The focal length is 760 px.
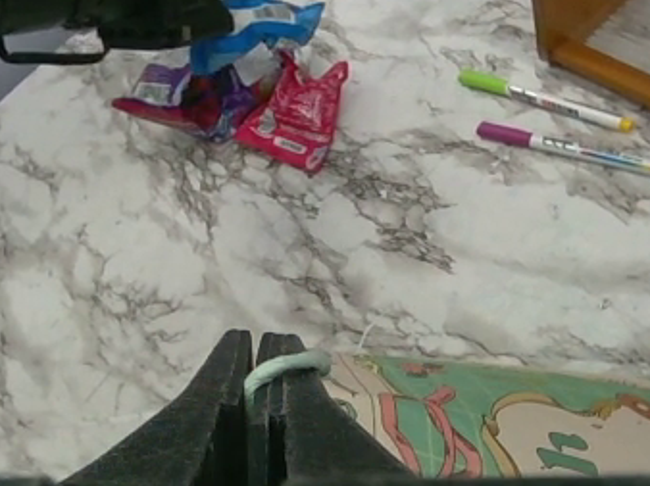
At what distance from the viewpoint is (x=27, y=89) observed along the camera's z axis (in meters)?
0.817

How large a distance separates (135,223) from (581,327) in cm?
37.7

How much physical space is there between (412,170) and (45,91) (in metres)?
0.438

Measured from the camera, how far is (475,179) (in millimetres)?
570

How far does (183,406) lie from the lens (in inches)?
3.97

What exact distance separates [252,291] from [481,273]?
6.79 inches

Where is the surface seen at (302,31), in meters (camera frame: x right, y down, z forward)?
(-0.017, -0.162, 0.582)

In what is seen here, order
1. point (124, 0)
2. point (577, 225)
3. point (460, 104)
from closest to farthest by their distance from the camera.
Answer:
point (124, 0), point (577, 225), point (460, 104)

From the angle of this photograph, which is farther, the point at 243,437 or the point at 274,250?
the point at 274,250

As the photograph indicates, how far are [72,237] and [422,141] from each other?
32.2 centimetres

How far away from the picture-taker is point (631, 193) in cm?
52.5

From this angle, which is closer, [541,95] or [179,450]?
[179,450]

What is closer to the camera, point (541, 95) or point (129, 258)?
point (541, 95)

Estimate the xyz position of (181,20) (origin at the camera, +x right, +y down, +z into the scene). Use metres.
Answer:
(-0.092, -0.142, 0.480)

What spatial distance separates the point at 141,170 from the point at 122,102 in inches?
2.72

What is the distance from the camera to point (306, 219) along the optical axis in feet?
1.971

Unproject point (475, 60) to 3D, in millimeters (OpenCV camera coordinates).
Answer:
(124, -151, 633)

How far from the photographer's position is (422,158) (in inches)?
23.47

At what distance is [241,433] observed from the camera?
9.3 centimetres

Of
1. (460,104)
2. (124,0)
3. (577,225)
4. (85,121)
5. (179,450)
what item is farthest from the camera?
(85,121)

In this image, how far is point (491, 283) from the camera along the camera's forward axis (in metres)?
0.521

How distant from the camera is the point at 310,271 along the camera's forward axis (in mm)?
573

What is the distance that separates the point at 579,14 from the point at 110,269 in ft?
1.402
